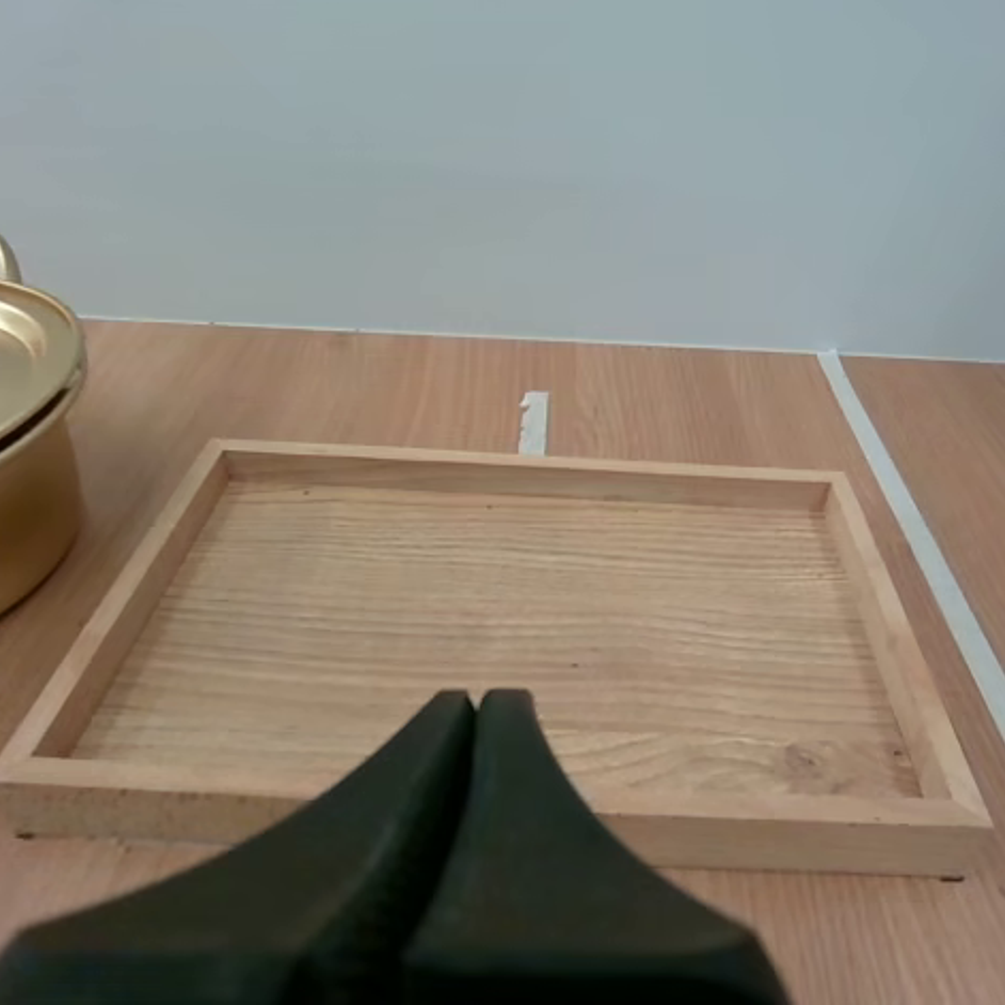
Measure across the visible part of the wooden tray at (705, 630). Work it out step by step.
Physical size ≈ 26.0 cm
Opposite edges: (81, 634), (929, 677)
Size in pixels = √((929 - 81)² + (677 - 634)²) = 849 px
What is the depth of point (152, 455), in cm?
36.4
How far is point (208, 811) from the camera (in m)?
0.21
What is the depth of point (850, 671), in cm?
27.4
